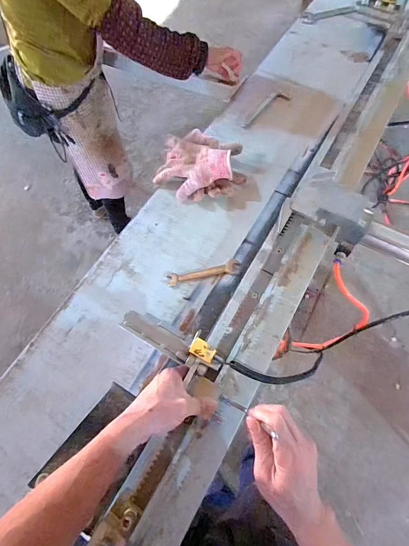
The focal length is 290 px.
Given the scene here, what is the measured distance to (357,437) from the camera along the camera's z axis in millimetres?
1216

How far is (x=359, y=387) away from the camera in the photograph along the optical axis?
127.1 cm

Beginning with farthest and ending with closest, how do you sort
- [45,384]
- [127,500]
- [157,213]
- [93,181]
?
1. [93,181]
2. [157,213]
3. [45,384]
4. [127,500]

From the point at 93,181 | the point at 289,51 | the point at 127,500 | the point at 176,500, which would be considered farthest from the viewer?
the point at 93,181

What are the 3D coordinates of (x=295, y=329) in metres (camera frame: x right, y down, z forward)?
(0.447, 0.277, 1.435)

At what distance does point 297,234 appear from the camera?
24.34 inches

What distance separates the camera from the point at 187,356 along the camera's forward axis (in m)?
0.438

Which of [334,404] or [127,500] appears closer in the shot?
[127,500]

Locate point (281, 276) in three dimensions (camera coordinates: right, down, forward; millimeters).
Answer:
(155, 6, 587)

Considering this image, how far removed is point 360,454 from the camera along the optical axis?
3.930 ft

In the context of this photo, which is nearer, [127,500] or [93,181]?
[127,500]

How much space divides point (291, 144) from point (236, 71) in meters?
0.319

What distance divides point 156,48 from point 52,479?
0.883 m

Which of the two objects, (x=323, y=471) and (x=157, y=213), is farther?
(x=323, y=471)

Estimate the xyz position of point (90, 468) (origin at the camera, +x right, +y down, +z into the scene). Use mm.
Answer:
(-128, 221, 328)

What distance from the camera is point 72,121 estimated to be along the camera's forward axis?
2.982ft

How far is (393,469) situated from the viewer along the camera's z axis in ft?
3.859

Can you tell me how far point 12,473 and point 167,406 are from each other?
302 mm

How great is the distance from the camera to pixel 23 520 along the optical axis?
0.296 metres

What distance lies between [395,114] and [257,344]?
5.932 ft

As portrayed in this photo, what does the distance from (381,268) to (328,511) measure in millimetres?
1462

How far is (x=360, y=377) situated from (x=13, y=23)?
5.615 feet

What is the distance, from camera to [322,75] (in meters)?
0.839
